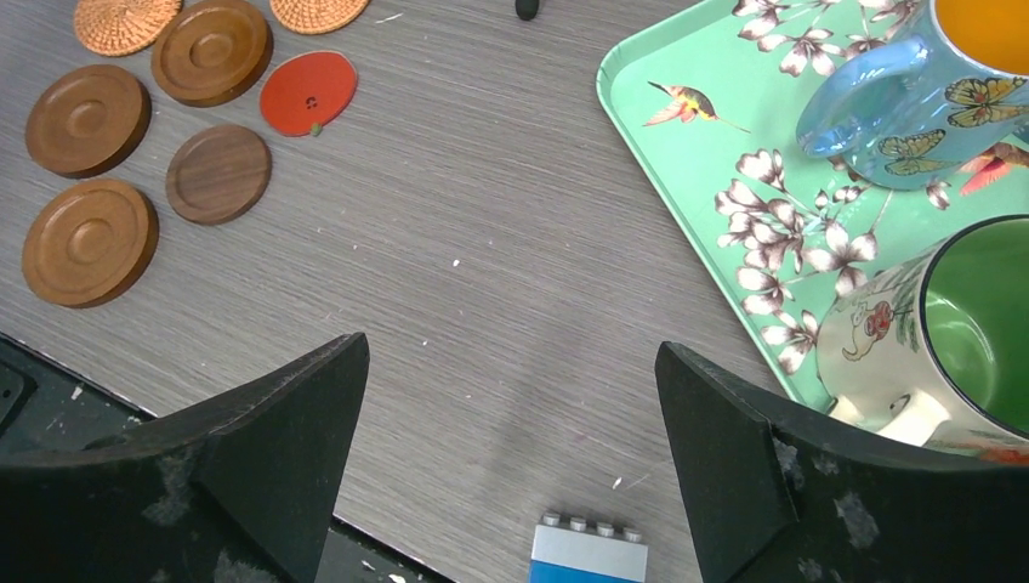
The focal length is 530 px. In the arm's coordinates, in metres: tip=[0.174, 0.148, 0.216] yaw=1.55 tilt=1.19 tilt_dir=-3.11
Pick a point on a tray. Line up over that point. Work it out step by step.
Tray: at (795, 231)
Where the gripper would land: (556, 413)
Error right in the picture ≈ 0.167 m
Error up in the picture ≈ 0.120 m
Picture right, in the arm's axes = (cos(yaw), sin(yaw)) = (cos(1.55), sin(1.55)) = (0.021, 1.000)
Picture up, in the arm's axes = (-sin(yaw), cos(yaw)) = (-1.000, 0.021)
Move = error right · picture right + error up · picture up = 0.167 · (0.021, 1.000) + 0.120 · (-1.000, 0.021) = (-0.116, 0.170) m
Goal = tip + move = (0.174, 0.148) + (-0.116, 0.170) = (0.058, 0.318) m
Length of the move = √((-0.116)² + 0.170²) = 0.206 m
Already lined up (within 0.02 m)? 0.206 ≥ 0.02, so no
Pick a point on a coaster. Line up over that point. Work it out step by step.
Coaster: at (91, 242)
Where the gripper would land: (556, 413)
Error right in the picture ≈ -0.374 m
Error up in the picture ≈ 0.136 m
Picture right, in the arm's axes = (cos(yaw), sin(yaw)) = (cos(1.55), sin(1.55)) = (0.021, 1.000)
Picture up, in the arm's axes = (-sin(yaw), cos(yaw)) = (-1.000, 0.021)
Move = error right · picture right + error up · picture up = -0.374 · (0.021, 1.000) + 0.136 · (-1.000, 0.021) = (-0.144, -0.371) m
Goal = tip + move = (0.174, 0.148) + (-0.144, -0.371) = (0.030, -0.223) m
Length of the move = √((-0.144)² + (-0.371)²) = 0.398 m
Already lined up (within 0.02 m)? 0.398 ≥ 0.02, so no
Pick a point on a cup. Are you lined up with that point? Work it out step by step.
Cup: at (924, 100)
Where the gripper would land: (556, 413)
Error right in the picture ≈ 0.208 m
Error up in the picture ≈ 0.156 m
Picture right, in the arm's axes = (cos(yaw), sin(yaw)) = (cos(1.55), sin(1.55)) = (0.021, 1.000)
Picture up, in the arm's axes = (-sin(yaw), cos(yaw)) = (-1.000, 0.021)
Move = error right · picture right + error up · picture up = 0.208 · (0.021, 1.000) + 0.156 · (-1.000, 0.021) = (-0.152, 0.211) m
Goal = tip + move = (0.174, 0.148) + (-0.152, 0.211) = (0.022, 0.359) m
Length of the move = √((-0.152)² + 0.211²) = 0.260 m
Lined up (within 0.02 m)? 0.260 ≥ 0.02, so no
